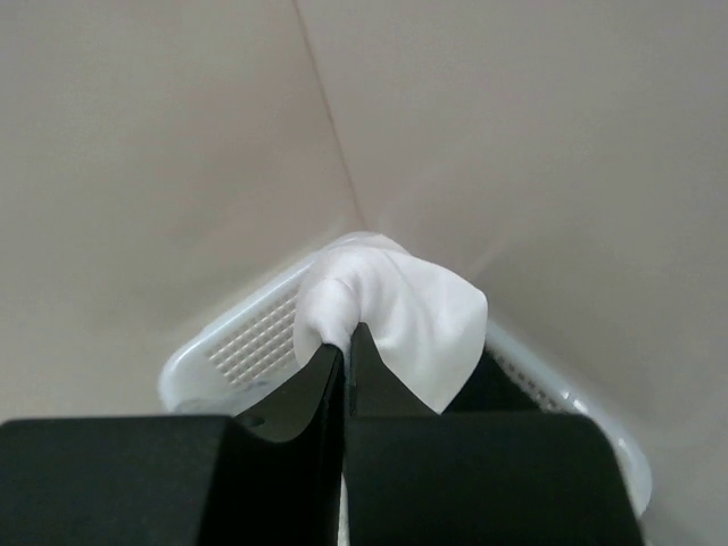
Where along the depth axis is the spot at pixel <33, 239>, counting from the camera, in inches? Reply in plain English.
Seen from the camera, the spot at pixel <33, 239> lies at a depth of 11.8 in.

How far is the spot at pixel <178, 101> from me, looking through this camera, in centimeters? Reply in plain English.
In camera coordinates, the spot at pixel <178, 101> has a depth of 30.5 cm.

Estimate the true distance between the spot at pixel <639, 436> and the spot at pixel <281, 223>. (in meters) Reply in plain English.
The spot at pixel <281, 223> lies at a distance from the spot at pixel <639, 436> of about 0.334 m.

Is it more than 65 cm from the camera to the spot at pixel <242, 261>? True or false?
False

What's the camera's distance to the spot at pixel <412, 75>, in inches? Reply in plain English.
The spot at pixel <412, 75> sits 10.4 in from the camera.

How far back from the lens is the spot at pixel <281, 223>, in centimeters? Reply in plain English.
The z-distance from the camera to the spot at pixel <281, 223> is 42.5 cm.

